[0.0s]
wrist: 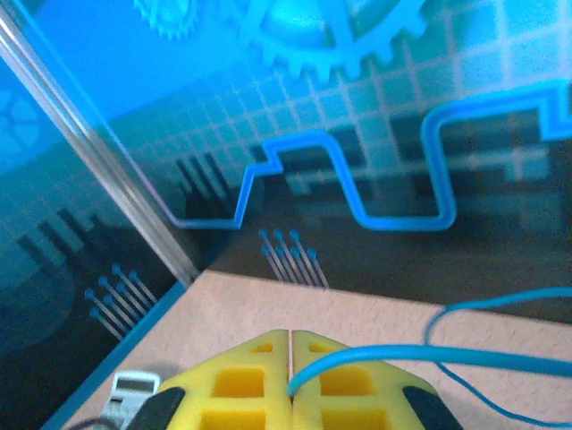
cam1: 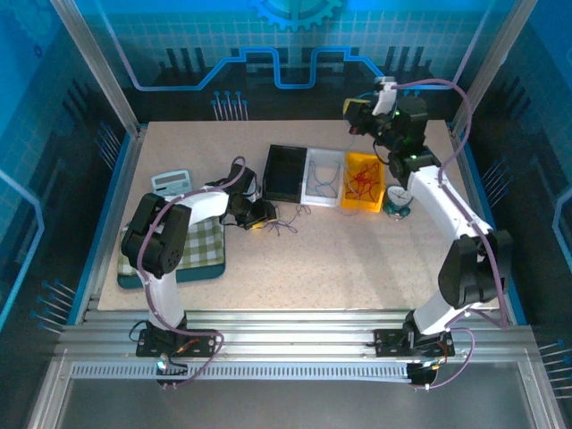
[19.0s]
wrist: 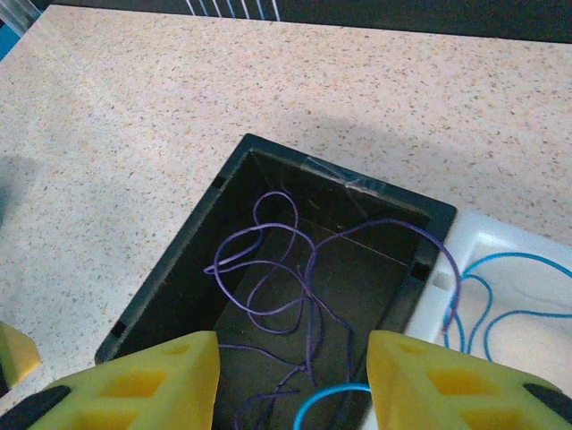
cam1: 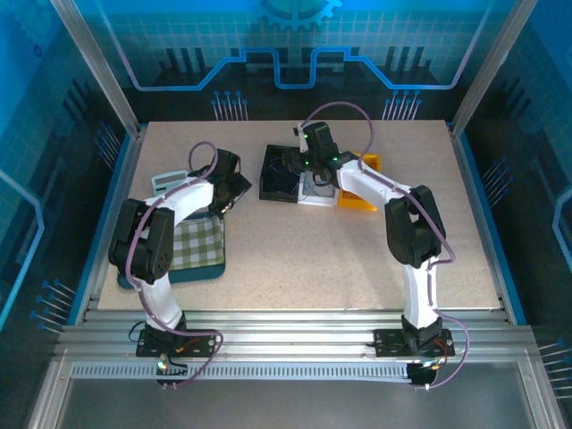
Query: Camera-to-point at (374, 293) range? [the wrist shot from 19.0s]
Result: 8.8 inches
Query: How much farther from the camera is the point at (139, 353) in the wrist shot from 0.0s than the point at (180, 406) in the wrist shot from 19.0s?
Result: 25.4 inches
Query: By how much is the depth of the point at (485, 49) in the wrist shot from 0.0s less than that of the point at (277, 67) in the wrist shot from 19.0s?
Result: 1.7 inches
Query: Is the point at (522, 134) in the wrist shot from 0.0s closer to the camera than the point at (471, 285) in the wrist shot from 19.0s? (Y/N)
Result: N
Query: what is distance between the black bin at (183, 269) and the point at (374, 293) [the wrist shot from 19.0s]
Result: 4.6 inches
